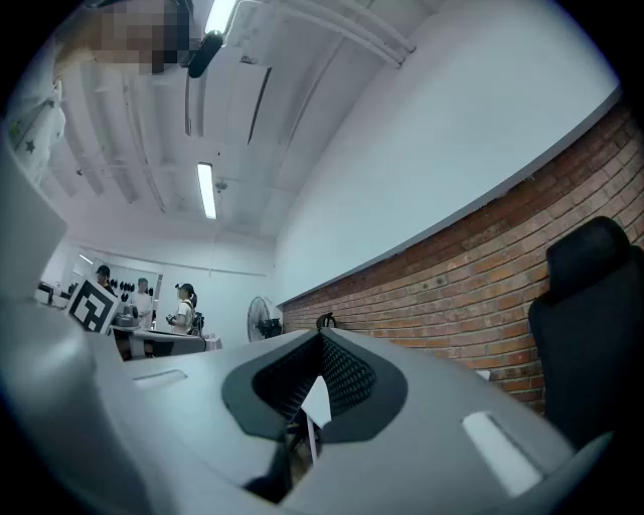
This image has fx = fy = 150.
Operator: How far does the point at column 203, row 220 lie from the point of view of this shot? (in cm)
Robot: The camera is 278.5 cm from the point at column 203, row 220.
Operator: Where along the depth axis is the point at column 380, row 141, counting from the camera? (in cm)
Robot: 87.3 cm, roughly.
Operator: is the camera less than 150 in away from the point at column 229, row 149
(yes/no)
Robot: yes
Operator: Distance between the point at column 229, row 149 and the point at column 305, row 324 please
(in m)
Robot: They're about 2.505 m apart.
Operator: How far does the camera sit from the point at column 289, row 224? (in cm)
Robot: That's 265.1 cm.
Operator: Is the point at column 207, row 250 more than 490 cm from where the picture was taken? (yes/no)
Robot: no
